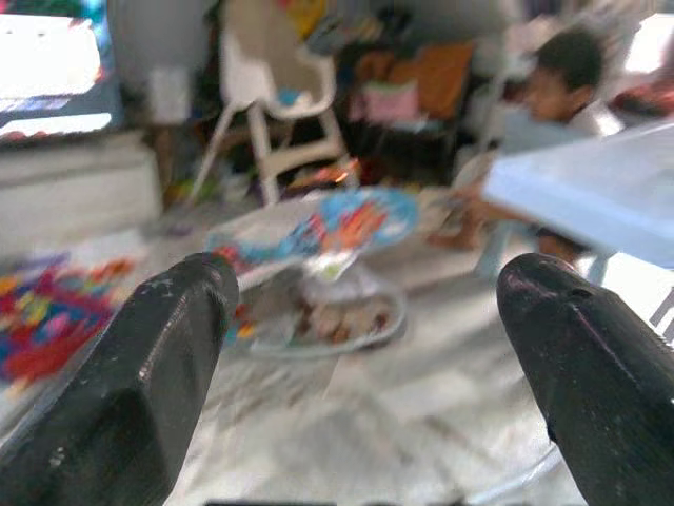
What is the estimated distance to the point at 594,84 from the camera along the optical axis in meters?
1.101

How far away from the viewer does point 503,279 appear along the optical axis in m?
0.101

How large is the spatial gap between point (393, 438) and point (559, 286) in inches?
40.35

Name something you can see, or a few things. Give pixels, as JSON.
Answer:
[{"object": "seated person", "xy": [565, 91]}]

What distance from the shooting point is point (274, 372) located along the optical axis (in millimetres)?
1147

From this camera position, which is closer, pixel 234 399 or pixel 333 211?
pixel 234 399

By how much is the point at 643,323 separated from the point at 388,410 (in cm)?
107.8

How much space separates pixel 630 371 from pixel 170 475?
0.073 meters

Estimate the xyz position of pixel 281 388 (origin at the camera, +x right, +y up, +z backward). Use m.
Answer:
(-0.151, -0.347, -1.104)

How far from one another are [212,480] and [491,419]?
2.220ft

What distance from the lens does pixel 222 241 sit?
133.0cm

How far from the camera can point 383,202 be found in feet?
4.311

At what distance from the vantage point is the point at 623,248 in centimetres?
42.3

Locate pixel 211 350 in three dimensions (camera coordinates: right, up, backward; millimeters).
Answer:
(-27, -20, -88)

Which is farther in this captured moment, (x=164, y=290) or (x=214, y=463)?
(x=214, y=463)

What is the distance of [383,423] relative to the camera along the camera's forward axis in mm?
1043

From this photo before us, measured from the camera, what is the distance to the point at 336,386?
1.126 meters

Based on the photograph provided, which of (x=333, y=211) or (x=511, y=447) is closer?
(x=511, y=447)
